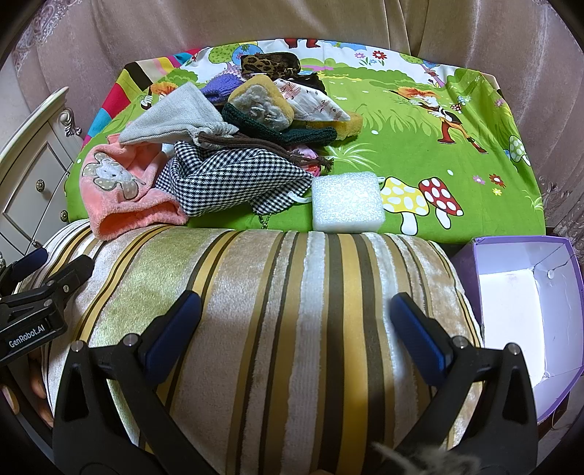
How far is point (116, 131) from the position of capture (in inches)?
12.41

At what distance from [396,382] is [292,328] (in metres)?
0.055

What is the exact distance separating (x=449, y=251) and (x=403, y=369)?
0.579 feet

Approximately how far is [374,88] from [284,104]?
0.306 meters

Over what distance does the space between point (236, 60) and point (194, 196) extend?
624mm

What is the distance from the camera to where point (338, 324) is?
3.82 inches

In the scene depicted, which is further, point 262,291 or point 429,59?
point 429,59

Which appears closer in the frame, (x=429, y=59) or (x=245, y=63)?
(x=245, y=63)

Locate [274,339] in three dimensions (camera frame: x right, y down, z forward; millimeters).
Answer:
(-9, 50, 91)

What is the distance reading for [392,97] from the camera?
36.9 cm

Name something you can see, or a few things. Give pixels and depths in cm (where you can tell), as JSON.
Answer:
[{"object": "leopard-print pouch", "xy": [269, 61], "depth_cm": 20.7}, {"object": "open purple box", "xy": [525, 296]}, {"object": "worktop", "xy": [401, 121], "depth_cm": 31.0}, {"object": "white foam block", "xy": [347, 202], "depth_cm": 17.8}, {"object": "yellow sponge", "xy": [261, 100], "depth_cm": 19.3}]

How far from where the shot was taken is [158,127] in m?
0.172

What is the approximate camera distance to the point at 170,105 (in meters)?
0.199

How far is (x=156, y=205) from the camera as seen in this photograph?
0.183m

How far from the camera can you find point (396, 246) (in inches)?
5.76

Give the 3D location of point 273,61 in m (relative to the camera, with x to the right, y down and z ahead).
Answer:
(-0.026, -0.197, 0.213)

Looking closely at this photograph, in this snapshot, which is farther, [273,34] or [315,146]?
[273,34]

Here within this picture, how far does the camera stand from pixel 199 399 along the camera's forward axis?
0.067 metres
